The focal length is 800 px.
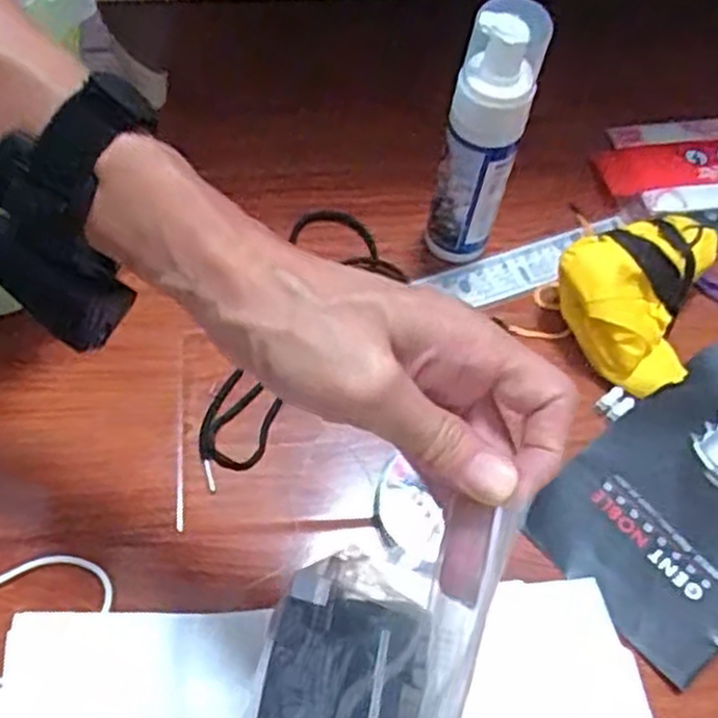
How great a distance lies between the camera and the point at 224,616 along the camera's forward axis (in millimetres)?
442

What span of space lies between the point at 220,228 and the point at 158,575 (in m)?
0.268

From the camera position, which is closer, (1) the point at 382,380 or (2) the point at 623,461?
(1) the point at 382,380

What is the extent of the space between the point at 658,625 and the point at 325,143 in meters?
0.415

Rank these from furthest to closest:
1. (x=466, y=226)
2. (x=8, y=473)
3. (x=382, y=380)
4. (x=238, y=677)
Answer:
(x=466, y=226), (x=8, y=473), (x=238, y=677), (x=382, y=380)

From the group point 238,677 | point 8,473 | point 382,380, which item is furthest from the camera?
point 8,473

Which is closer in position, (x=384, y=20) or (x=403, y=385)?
(x=403, y=385)

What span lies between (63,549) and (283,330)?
286 millimetres

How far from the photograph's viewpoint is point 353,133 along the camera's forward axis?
0.622 meters

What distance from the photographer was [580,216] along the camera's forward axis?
618 millimetres

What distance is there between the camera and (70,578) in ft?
1.512

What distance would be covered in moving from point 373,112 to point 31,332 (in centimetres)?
29.2

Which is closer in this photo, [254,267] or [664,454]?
[254,267]

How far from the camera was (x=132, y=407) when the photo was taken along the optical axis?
51.4 centimetres

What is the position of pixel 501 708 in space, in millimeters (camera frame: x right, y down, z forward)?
(73, 181, 406)

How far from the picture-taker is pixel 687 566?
1.605 ft

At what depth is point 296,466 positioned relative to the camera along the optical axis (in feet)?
1.650

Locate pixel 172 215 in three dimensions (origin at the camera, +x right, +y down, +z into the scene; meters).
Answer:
(-0.063, -0.048, 0.272)

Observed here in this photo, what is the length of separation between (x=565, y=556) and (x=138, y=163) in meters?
0.351

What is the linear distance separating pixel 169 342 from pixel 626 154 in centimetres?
37.4

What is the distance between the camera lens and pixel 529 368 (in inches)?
10.88

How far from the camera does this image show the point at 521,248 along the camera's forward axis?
1.977 ft

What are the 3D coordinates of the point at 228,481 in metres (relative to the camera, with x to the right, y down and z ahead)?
(-0.083, 0.078, 0.499)
